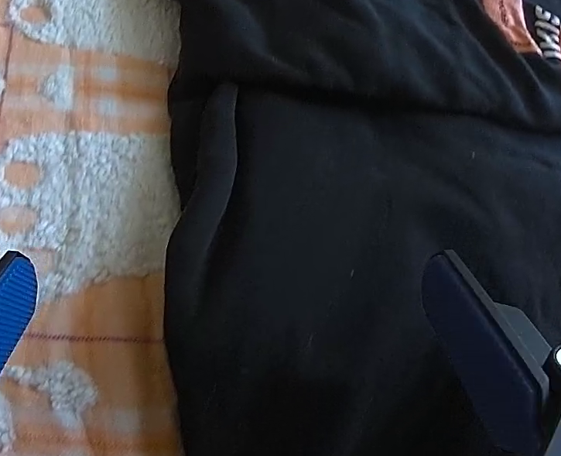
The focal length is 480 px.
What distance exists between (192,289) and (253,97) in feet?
0.30

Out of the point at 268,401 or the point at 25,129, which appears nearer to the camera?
the point at 268,401

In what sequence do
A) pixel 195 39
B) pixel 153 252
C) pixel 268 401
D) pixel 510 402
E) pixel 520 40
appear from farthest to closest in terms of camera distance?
pixel 520 40 > pixel 195 39 > pixel 153 252 > pixel 268 401 > pixel 510 402

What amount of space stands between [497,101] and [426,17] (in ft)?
0.22

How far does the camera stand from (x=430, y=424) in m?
0.16

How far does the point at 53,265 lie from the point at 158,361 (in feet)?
0.17

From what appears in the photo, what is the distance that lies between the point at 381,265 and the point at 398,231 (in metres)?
0.02

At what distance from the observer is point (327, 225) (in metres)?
0.18

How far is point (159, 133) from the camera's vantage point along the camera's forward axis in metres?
0.20

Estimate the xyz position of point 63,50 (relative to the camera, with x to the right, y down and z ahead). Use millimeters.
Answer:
(-106, -83, 202)

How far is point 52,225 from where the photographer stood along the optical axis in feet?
0.55

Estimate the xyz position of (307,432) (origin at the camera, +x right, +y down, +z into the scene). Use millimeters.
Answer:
(10, 69, 149)

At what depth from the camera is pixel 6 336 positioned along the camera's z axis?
3.67 inches

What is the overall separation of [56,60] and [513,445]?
0.750 feet

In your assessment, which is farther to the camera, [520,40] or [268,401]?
[520,40]

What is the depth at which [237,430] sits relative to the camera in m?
0.15

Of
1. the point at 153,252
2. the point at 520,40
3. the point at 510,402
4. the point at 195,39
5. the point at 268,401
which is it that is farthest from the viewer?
the point at 520,40

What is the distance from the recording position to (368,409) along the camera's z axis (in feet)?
0.51

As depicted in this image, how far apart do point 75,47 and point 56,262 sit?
0.11 metres

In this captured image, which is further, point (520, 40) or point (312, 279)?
point (520, 40)

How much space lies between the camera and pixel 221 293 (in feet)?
0.51

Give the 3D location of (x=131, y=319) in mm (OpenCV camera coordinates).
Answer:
(-52, 34, 164)

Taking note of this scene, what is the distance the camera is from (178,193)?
7.55 inches
